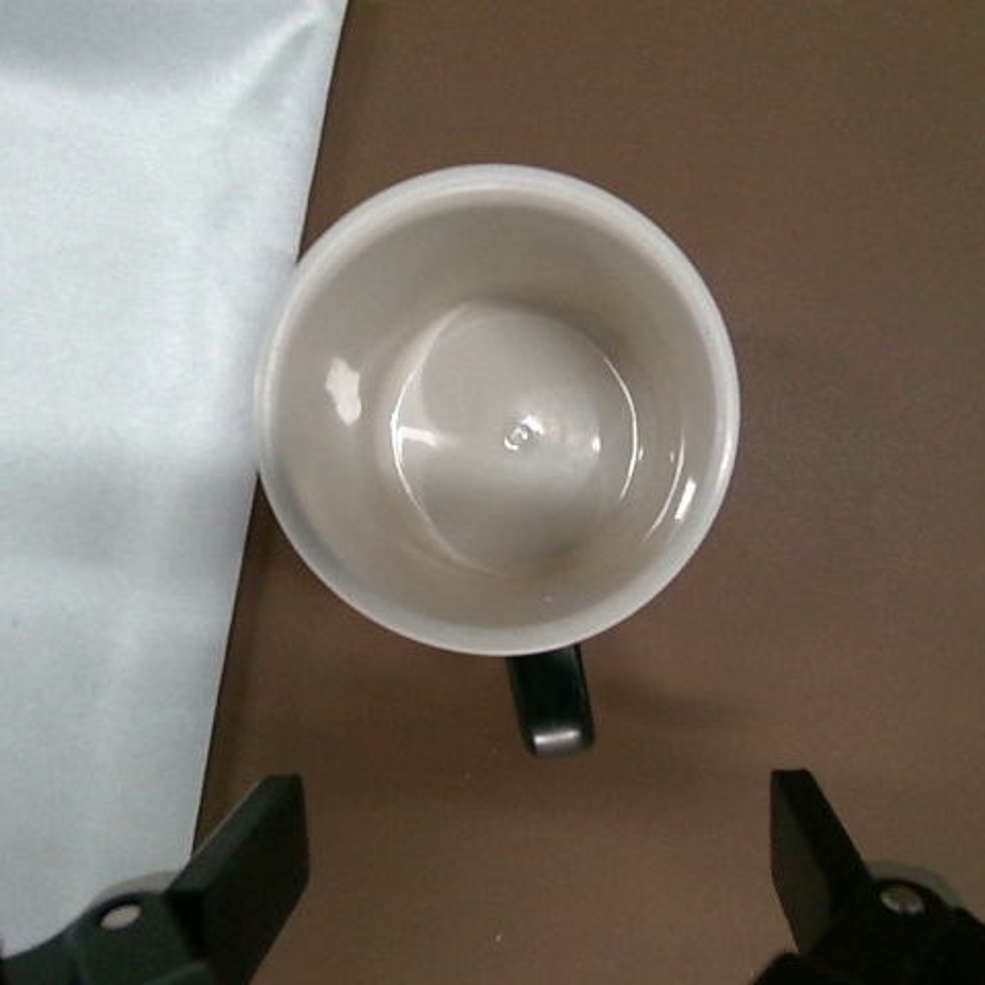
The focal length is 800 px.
> Quick one: lateral offset from the jaws to the cup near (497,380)?
0.016 m left.
> From where this photo was taken, how far away is the cup?
a) 0.157 m b) 0.357 m c) 0.237 m
c) 0.237 m
> wrist cam says up or down from the tool axis for the cup?
a) down b) up
b) up
